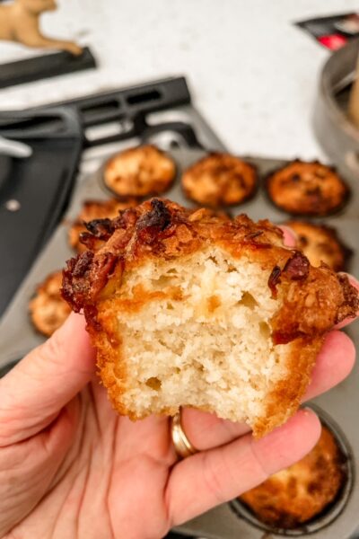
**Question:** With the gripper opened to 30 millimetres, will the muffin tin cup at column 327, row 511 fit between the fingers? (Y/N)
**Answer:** N

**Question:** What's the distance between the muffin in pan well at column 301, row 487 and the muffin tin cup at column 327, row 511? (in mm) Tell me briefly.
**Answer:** Close to 20 millimetres.

